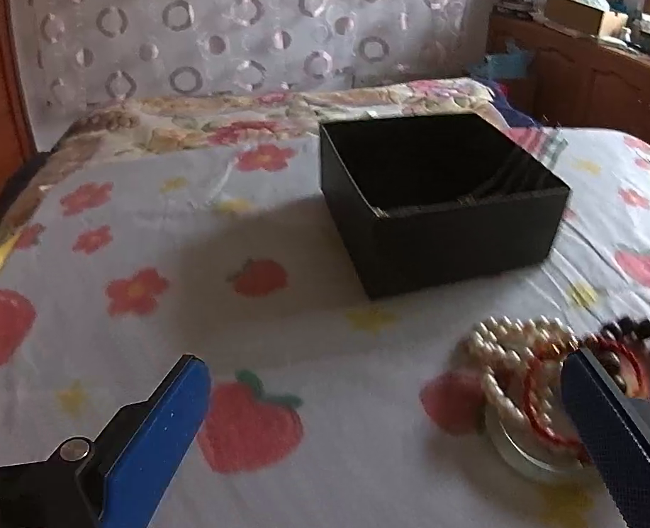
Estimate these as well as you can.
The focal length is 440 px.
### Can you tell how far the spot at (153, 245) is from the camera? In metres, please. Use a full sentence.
From the viewpoint of this photo, the spot at (153, 245) is 0.291 meters away.

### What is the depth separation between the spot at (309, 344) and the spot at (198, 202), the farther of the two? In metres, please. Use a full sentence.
The camera's distance to the spot at (198, 202) is greater than its distance to the spot at (309, 344) by 0.111 meters.

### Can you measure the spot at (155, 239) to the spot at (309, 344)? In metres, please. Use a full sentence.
The direct distance between the spot at (155, 239) and the spot at (309, 344) works out to 0.148 meters.

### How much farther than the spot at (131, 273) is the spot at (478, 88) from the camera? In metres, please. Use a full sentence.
The spot at (478, 88) is more remote from the camera than the spot at (131, 273) by 1.051 meters.

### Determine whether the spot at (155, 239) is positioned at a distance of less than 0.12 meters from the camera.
No

